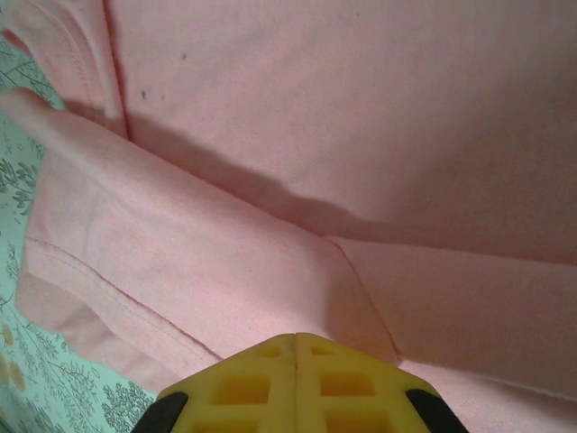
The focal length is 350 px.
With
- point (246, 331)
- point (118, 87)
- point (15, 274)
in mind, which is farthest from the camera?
point (15, 274)

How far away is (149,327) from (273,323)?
73 millimetres

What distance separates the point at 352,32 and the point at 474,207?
57 mm

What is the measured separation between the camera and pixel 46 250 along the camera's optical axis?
0.180 m

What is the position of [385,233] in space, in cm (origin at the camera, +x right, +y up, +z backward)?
(2.7, -0.5, -10.1)

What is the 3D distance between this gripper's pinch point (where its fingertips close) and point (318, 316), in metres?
0.012

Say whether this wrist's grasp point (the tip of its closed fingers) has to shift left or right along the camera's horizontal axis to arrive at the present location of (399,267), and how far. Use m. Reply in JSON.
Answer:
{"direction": "right", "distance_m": 0.029}

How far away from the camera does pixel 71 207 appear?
0.169m

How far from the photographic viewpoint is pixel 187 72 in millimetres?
132

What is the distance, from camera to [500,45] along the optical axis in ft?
0.259

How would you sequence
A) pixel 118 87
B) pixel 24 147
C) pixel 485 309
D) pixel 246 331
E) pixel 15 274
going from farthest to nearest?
1. pixel 15 274
2. pixel 24 147
3. pixel 118 87
4. pixel 246 331
5. pixel 485 309

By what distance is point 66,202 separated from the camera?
171mm

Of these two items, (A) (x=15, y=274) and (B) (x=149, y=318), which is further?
(A) (x=15, y=274)

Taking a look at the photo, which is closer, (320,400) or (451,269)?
(320,400)

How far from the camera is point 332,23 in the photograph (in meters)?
0.099

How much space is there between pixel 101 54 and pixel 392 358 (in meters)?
0.158

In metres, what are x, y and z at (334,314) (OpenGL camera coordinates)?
(0.012, -0.028, -0.099)

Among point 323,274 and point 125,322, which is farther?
point 125,322

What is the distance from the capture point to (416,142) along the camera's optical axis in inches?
3.63

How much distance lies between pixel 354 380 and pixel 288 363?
0.014m

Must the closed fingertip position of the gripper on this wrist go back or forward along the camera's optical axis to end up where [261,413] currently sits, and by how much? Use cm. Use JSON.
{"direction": "back", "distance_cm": 3.5}

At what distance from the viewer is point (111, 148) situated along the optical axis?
135mm

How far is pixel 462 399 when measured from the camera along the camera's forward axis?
0.314 feet

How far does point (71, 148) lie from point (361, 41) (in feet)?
0.385

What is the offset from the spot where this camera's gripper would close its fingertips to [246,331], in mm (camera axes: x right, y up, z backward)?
(-17, -5, -31)

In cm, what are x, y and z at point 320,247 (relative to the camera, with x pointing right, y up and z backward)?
(0.9, -0.9, -10.4)

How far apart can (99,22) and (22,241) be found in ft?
0.590
